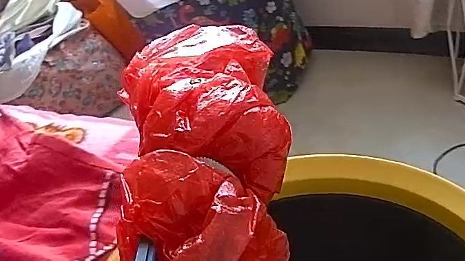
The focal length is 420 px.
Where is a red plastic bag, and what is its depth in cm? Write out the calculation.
Position in the image: (195, 98)
Edges: (123, 197), (269, 200)
Size in the image = √((269 − 123)² + (200 − 197)²) = 146 px
True size ≈ 4.7 cm
Depth = focal length × true size / size in the image = 420 × 4.7 / 146 = 13.5 cm
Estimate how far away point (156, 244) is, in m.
0.114
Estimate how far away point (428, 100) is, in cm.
111.2
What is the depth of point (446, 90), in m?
1.114
